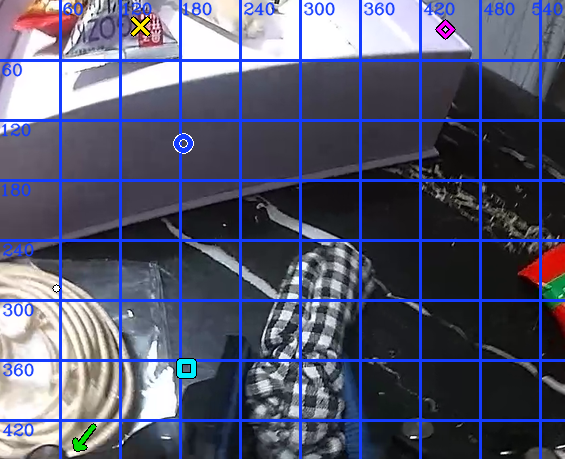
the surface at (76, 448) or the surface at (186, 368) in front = surface at (76, 448)
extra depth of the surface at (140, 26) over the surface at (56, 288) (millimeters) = 82
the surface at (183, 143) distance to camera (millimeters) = 131
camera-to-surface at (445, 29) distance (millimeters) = 142
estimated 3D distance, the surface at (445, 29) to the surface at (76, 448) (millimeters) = 193
